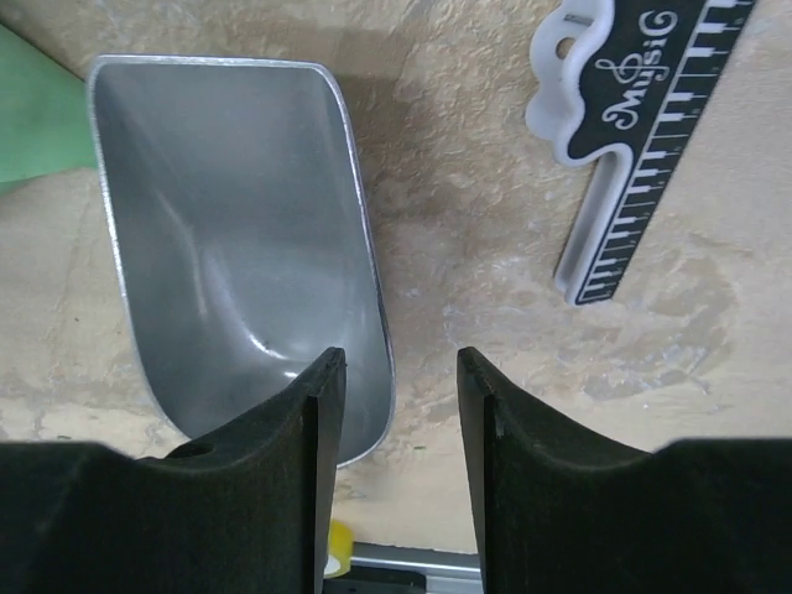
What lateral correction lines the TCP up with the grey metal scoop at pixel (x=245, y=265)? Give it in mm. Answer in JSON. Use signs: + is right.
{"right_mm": -51}
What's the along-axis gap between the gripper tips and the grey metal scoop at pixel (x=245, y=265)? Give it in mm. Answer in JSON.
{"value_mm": 29}
